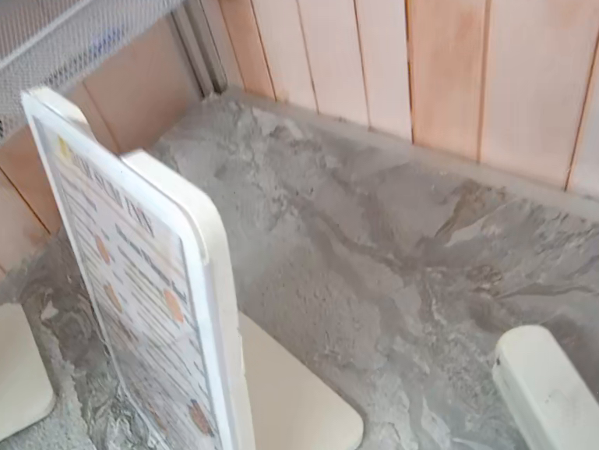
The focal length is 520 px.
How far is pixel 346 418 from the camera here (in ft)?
1.081

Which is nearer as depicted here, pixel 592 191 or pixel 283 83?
pixel 592 191

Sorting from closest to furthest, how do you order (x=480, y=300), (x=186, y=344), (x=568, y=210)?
(x=186, y=344) → (x=480, y=300) → (x=568, y=210)

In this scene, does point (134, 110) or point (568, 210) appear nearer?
point (568, 210)

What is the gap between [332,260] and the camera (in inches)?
16.77

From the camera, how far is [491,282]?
14.77 inches

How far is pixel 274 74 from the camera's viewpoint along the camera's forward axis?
621mm

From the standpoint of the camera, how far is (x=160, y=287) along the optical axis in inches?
7.95

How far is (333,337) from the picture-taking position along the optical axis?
0.375 meters

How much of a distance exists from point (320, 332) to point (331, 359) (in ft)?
0.081

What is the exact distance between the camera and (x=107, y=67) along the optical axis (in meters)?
0.600

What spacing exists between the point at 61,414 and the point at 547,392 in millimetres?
342

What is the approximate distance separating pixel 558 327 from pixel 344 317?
0.134 m

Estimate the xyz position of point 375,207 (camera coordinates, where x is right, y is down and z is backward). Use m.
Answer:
(0.059, -0.011, -0.454)

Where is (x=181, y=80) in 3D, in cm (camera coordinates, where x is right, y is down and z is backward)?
(-14.9, -16.1, -66.3)

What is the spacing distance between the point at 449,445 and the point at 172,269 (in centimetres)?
20.6

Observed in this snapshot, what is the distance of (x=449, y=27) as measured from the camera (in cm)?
44.1

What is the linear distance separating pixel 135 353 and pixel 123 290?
52 millimetres

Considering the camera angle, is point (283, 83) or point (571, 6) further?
point (283, 83)

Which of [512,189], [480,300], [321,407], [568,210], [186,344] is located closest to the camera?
[186,344]

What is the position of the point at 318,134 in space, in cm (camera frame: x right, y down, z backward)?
(1.5, -8.0, -54.5)

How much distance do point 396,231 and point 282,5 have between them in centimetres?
25.4

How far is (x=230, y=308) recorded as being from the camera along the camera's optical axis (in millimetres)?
181
